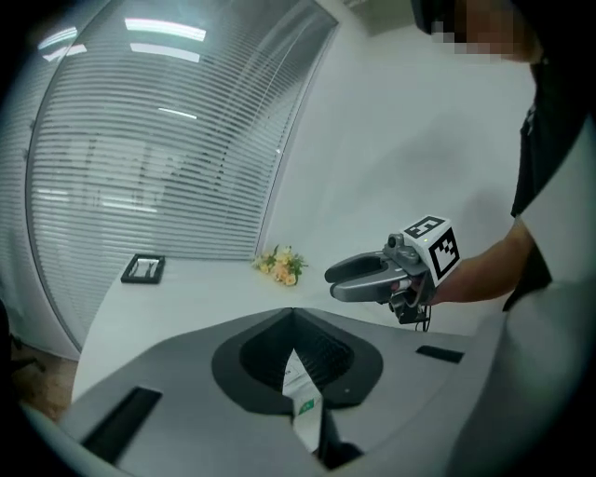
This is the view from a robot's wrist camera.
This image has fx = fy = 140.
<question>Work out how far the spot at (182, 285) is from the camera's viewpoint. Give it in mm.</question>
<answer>about 343 millimeters</answer>
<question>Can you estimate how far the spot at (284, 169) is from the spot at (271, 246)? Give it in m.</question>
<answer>about 0.365 meters</answer>
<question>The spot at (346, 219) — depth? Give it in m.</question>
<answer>about 0.649 meters</answer>
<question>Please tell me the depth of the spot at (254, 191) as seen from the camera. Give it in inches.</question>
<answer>about 22.5 inches</answer>
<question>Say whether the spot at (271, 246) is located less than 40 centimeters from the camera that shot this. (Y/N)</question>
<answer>N</answer>
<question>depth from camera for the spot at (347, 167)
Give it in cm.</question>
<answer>about 65.0 centimeters</answer>
